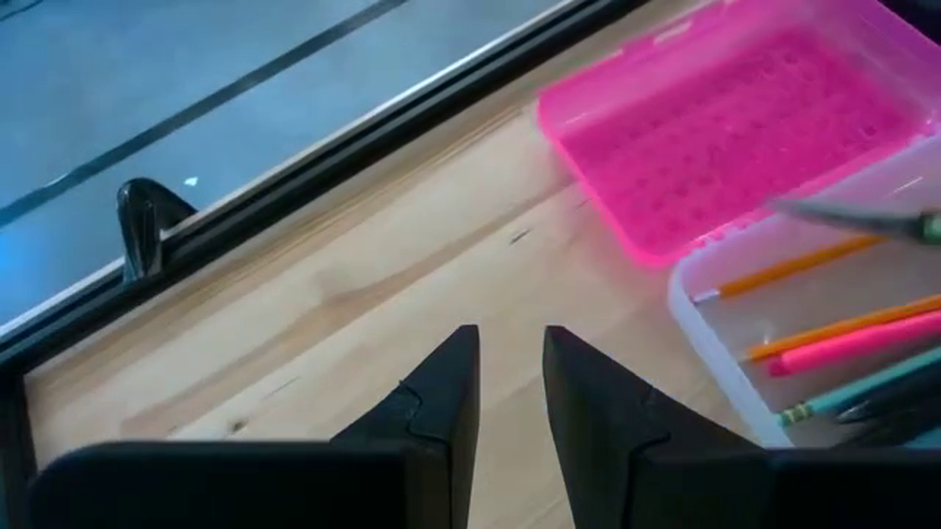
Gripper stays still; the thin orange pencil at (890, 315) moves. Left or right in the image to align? left
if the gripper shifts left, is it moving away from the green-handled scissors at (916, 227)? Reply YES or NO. YES
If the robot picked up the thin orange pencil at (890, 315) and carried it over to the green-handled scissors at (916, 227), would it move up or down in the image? up
